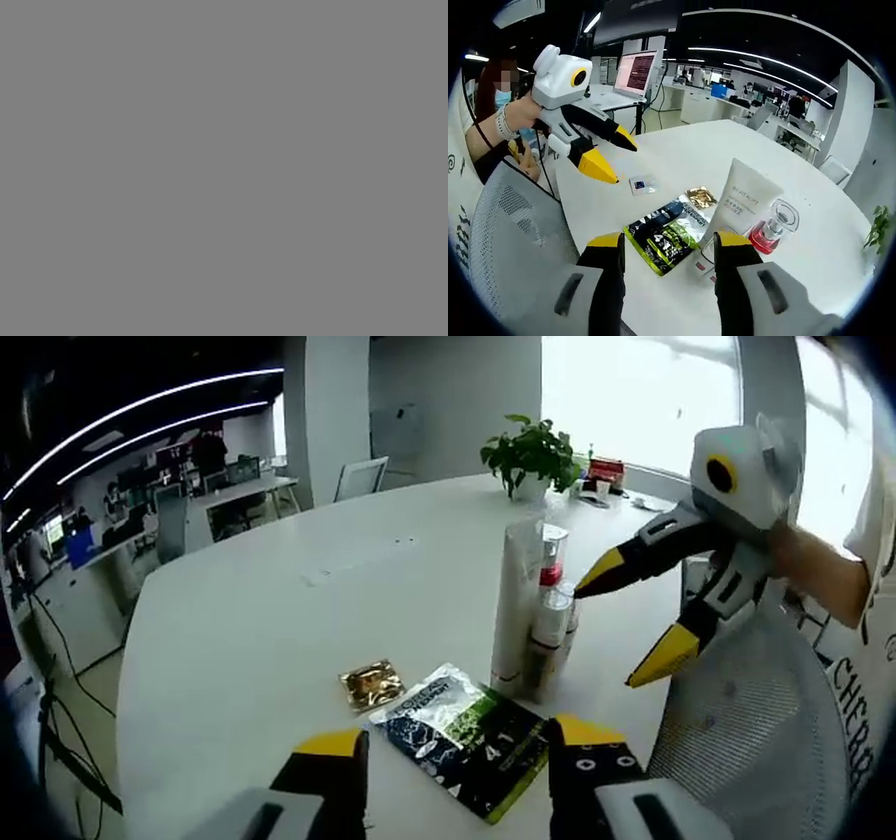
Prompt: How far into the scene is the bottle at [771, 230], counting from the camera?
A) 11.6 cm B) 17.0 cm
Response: A

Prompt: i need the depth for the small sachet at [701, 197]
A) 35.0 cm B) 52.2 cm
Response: A

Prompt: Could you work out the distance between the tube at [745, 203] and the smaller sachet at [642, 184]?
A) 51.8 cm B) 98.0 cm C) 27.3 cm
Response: C

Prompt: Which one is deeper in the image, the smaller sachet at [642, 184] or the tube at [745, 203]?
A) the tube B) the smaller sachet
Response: B

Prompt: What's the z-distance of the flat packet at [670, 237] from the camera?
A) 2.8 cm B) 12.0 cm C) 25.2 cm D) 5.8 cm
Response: C

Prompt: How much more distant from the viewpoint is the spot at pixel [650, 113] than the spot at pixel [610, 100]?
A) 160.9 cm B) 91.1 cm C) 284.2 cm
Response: C

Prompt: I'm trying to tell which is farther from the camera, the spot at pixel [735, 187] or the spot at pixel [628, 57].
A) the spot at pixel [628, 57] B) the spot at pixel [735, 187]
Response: A

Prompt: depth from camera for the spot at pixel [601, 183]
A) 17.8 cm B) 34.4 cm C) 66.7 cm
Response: B

